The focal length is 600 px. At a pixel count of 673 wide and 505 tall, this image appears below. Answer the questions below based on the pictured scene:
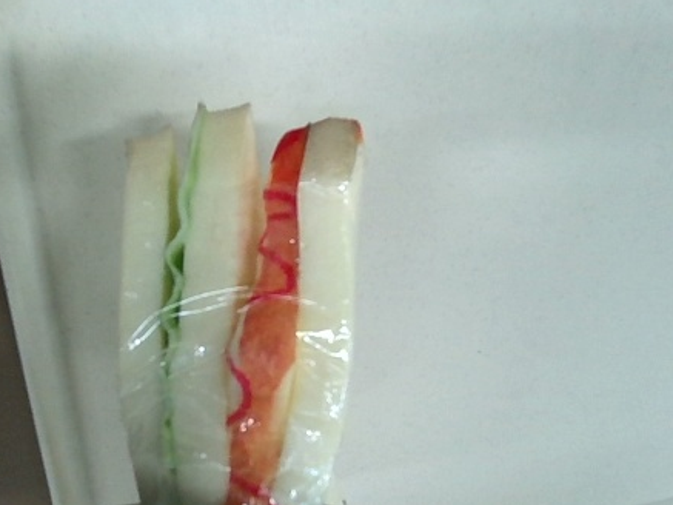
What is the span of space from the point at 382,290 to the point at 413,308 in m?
0.015

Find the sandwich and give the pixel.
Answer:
(244,357)

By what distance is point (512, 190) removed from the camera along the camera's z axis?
8.60 inches

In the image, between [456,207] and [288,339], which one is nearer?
[288,339]

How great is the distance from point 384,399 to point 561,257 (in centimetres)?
8.7

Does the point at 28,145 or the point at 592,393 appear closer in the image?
the point at 28,145

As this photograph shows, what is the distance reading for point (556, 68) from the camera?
0.682 ft

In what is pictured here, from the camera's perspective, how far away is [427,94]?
197 millimetres

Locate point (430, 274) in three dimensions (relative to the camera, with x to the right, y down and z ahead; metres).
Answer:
(0.034, 0.008, 0.220)

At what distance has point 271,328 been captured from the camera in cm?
10.9

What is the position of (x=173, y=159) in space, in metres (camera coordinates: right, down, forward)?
(-0.036, -0.020, 0.129)

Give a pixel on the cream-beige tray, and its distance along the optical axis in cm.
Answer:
(558, 219), 22.9 cm

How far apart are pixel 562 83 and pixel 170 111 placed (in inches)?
5.15

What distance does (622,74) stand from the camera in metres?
0.217

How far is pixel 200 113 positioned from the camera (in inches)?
5.10

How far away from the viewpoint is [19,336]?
0.178 meters

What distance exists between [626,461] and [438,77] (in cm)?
20.9

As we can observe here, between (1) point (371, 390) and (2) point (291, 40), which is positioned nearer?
(2) point (291, 40)

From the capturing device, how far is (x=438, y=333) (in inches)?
9.05
